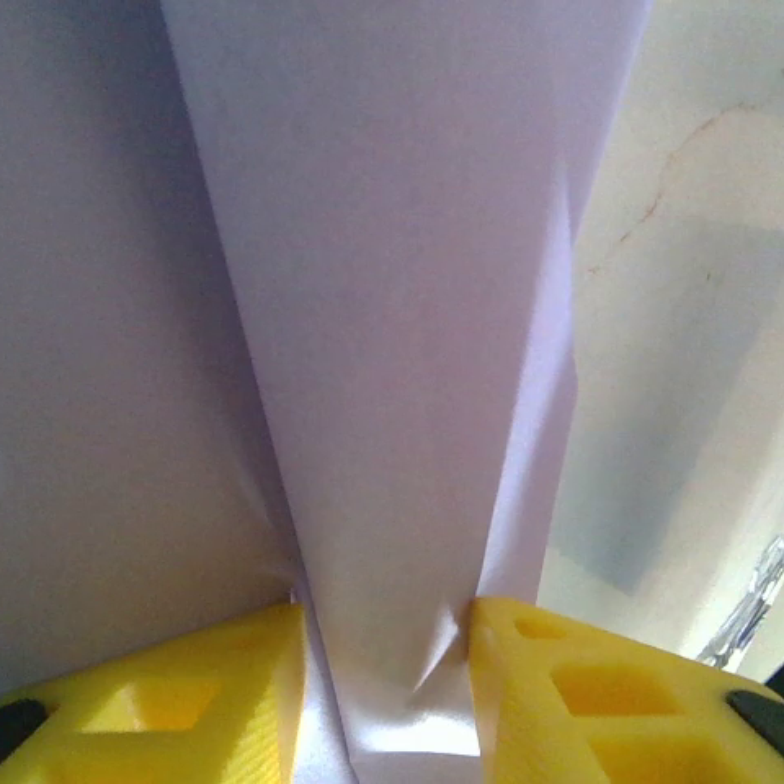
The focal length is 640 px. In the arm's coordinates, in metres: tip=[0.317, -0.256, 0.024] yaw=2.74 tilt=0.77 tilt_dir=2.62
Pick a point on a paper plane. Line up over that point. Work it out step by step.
Paper plane: at (387, 325)
Going straight down, the gripper lands at: (377, 627)
Offset right in the picture ≈ 0.005 m
Offset up in the picture ≈ 0.047 m
Picture right, in the arm's axes = (cos(yaw), sin(yaw)) = (cos(2.74), sin(2.74)) = (-0.920, 0.391)
Picture up, in the arm's axes = (-sin(yaw), cos(yaw)) = (-0.391, -0.920)
Move = offset right * picture right + offset up * picture up = 0.005 * (-0.920, 0.391) + 0.047 * (-0.391, -0.920) = (-0.023, -0.041) m
New position = tip + move = (0.317, -0.256) + (-0.023, -0.041) = (0.294, -0.297) m
Distance to move = sqrt((-0.023)^2 + (-0.041)^2) = 0.047 m
Lined up already (within 0.02 m)? 0.047 >= 0.02, so no
